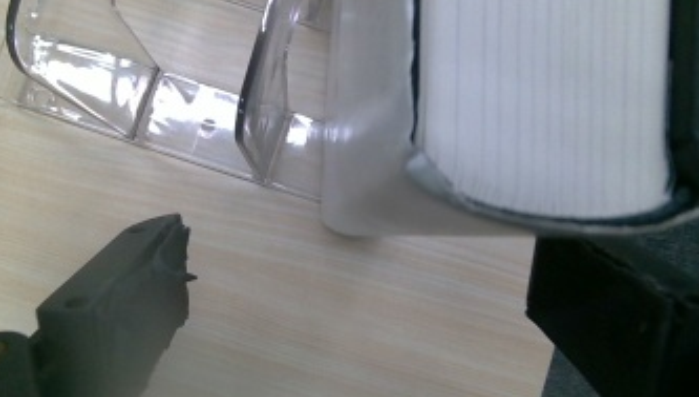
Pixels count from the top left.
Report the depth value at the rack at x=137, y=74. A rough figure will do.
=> Around 10 in
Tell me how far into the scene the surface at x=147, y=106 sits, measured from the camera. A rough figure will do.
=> Around 10 in
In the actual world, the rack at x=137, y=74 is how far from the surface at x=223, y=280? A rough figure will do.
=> Around 5 in
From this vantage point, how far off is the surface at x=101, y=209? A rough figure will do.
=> Around 10 in
